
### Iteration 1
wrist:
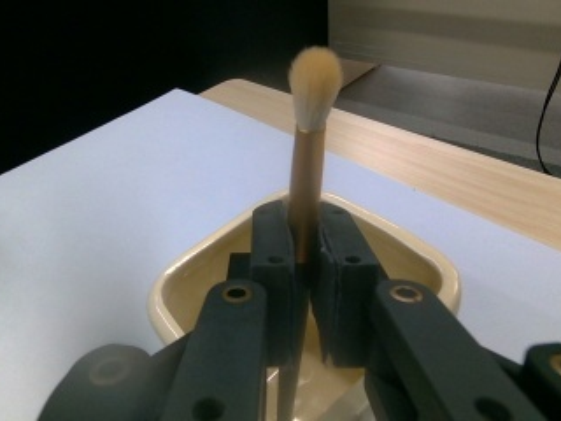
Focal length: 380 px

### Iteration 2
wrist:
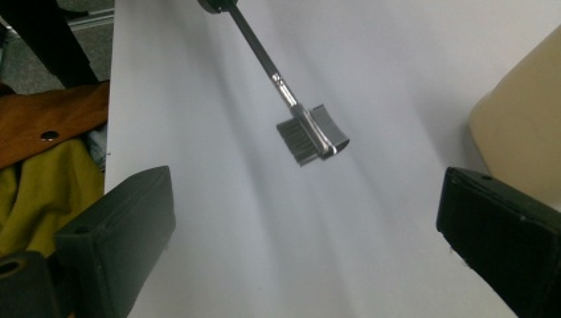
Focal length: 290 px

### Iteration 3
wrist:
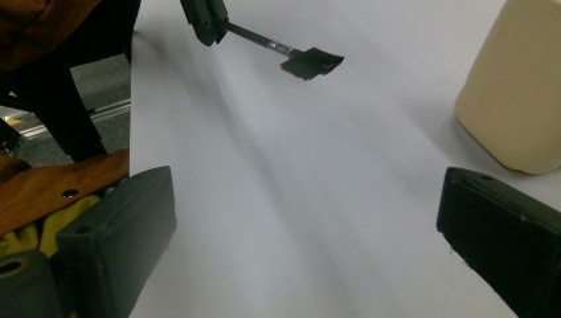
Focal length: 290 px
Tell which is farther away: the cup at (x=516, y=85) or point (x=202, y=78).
point (x=202, y=78)
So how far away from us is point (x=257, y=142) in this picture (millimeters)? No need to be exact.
254
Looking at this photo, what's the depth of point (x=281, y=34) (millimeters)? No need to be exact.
358
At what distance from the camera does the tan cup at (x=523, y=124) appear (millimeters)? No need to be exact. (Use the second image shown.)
167
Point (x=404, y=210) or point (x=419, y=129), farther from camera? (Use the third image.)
point (x=419, y=129)
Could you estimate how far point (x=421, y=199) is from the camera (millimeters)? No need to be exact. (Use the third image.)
205
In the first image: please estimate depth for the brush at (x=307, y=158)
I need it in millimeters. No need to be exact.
90
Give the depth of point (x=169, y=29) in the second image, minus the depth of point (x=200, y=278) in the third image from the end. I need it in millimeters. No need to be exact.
132
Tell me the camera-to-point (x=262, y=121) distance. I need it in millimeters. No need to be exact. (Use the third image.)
269
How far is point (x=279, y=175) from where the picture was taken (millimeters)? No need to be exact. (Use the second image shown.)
212
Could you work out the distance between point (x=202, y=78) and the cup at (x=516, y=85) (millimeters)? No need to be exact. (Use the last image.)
277
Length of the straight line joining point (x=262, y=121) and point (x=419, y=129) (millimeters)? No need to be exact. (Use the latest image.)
138
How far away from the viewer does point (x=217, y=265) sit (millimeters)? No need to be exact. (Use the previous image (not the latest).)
188
